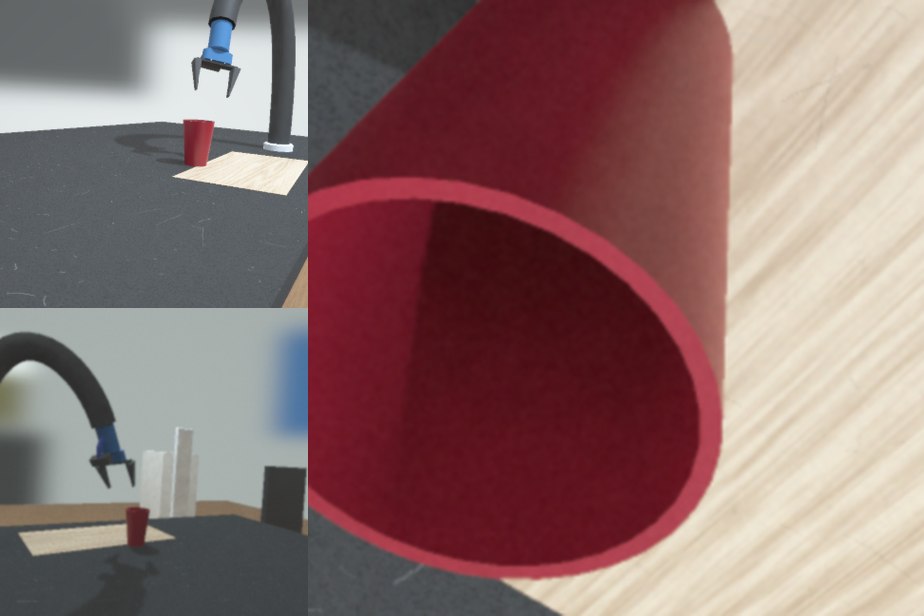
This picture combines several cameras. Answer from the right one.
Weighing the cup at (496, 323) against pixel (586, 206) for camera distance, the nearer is pixel (586, 206).
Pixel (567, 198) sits 16 cm from the camera.
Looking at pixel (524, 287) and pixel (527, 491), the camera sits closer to pixel (527, 491).
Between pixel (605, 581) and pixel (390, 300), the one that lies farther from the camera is pixel (605, 581).
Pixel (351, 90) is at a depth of 27 cm.
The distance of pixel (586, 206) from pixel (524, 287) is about 8 cm.
